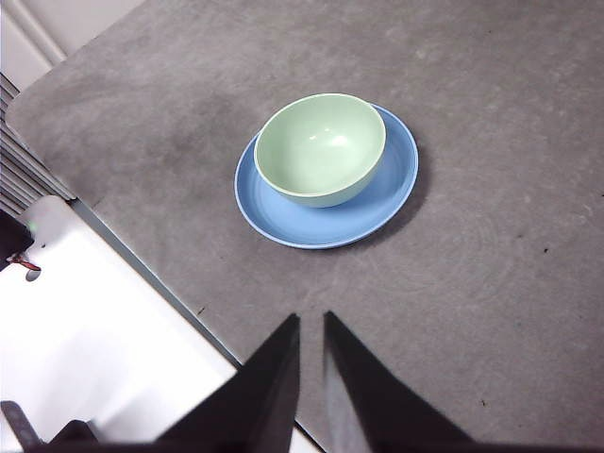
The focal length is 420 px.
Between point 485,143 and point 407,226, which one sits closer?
point 407,226

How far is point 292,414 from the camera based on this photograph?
10.6cm

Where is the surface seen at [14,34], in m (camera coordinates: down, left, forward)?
(-0.537, 0.828, 1.189)

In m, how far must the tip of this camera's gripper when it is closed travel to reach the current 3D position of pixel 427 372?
0.265

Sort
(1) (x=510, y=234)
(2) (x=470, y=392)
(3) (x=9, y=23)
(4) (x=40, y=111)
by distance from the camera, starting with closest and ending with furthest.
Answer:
(2) (x=470, y=392) → (1) (x=510, y=234) → (4) (x=40, y=111) → (3) (x=9, y=23)

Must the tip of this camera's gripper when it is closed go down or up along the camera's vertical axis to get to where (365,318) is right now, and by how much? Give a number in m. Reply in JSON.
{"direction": "down", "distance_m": 0.055}

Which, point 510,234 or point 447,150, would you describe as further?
point 447,150

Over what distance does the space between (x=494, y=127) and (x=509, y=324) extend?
21.8cm

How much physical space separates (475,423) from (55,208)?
1.710ft

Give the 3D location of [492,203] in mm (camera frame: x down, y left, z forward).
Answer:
(-21, -178, 416)

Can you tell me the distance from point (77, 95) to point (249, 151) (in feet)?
1.134

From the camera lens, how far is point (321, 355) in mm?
377

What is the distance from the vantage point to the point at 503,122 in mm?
463

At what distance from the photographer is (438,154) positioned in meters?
0.460

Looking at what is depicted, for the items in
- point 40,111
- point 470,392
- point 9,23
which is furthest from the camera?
point 9,23

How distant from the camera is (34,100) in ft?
2.203

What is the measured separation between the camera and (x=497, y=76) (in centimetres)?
49.8

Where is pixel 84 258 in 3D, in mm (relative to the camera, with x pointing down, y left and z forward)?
(37, 256, 487)

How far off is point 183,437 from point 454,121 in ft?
1.555

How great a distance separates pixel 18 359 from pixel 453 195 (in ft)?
1.559

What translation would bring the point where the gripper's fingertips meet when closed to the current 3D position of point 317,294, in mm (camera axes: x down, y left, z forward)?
(37, -7, 284)

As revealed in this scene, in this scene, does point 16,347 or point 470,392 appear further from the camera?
point 16,347

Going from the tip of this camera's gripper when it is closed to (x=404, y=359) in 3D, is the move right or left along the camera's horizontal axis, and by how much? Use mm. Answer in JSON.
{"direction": "right", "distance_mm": 79}

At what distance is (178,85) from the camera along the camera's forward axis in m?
0.616

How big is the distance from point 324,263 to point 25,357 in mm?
322

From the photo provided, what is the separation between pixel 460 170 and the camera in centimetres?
44.3

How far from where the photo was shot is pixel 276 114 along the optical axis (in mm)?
459
